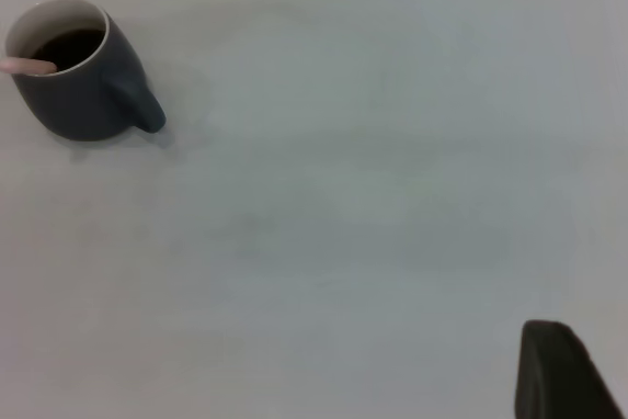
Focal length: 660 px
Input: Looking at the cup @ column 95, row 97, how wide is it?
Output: 9.1 centimetres
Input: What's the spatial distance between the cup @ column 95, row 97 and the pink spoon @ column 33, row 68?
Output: 4.7 centimetres
